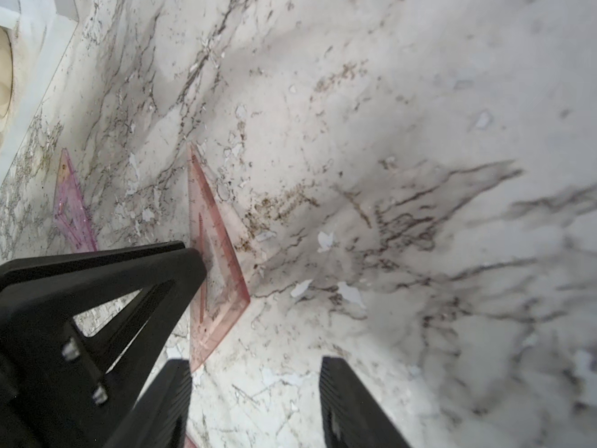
Which is farther away in this picture, the spot at pixel (x=567, y=391) or the spot at pixel (x=318, y=117)? -> the spot at pixel (x=318, y=117)
How far off is the spot at pixel (x=579, y=147) from whoever took this picture? -> 85 mm
depth of the spot at pixel (x=389, y=25) -> 102 mm
At what distance from the camera does the spot at pixel (x=541, y=348) appear? -> 94 mm
What's the depth to the spot at pixel (x=360, y=66)? -> 108 mm
Let me know the depth of the spot at pixel (x=346, y=154). -> 113 mm
Checking: how far is the spot at pixel (x=318, y=117) from the spot at pixel (x=567, y=391)? -> 101 mm
